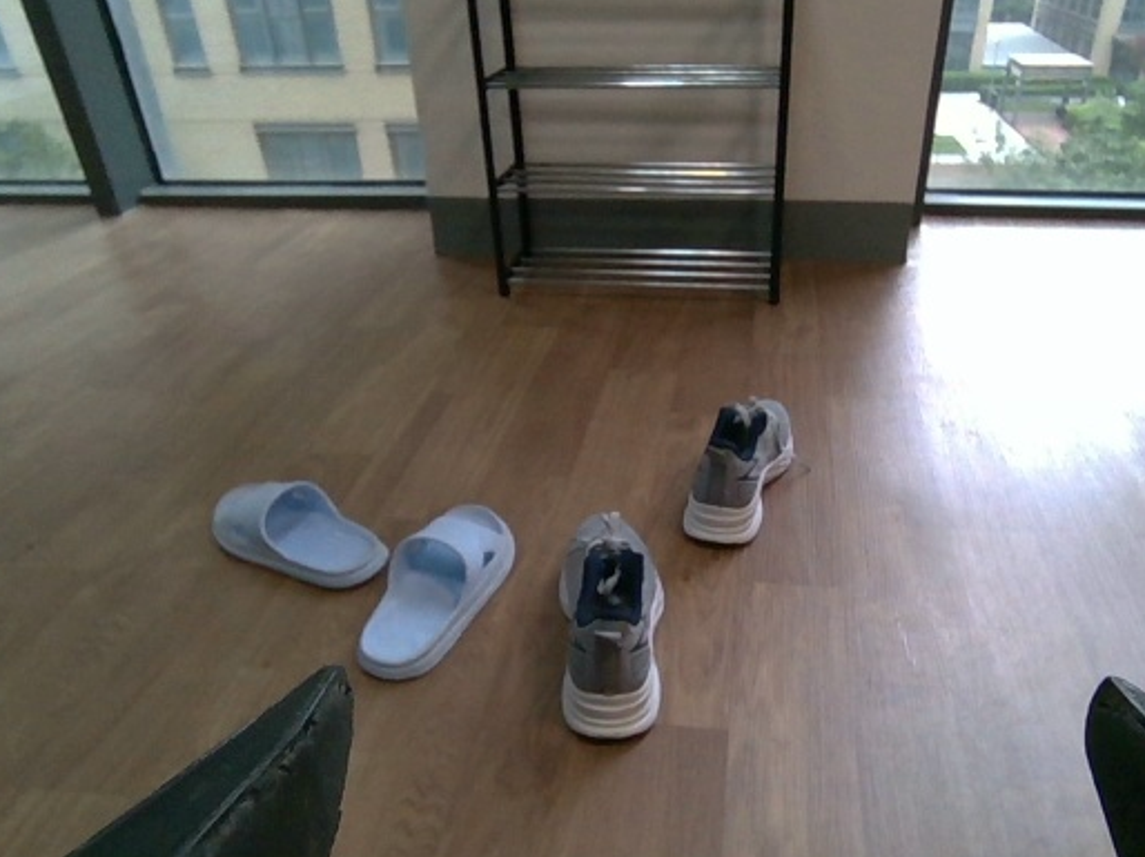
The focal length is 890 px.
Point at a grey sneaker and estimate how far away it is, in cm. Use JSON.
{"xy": [749, 446], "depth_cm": 98.2}
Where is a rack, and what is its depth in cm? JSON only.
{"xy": [760, 266], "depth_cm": 175.8}
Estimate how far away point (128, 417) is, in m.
1.270
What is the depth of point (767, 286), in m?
1.674
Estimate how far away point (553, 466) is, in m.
1.134
